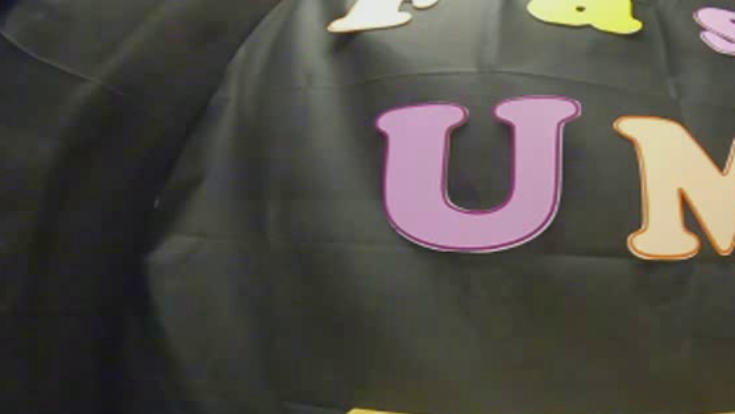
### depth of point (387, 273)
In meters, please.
around 0.585 metres

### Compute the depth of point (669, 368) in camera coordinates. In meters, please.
around 0.438 metres

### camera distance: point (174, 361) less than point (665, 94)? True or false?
false

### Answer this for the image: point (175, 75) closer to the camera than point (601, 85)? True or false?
false

